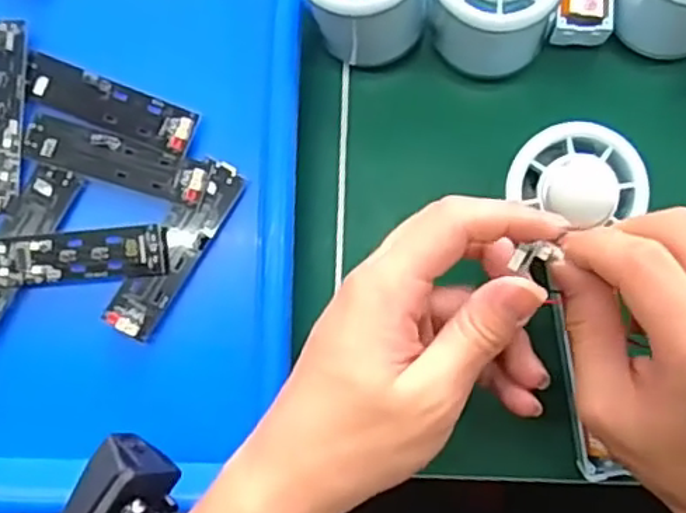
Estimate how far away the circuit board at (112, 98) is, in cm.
38.0
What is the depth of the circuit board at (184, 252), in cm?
37.6
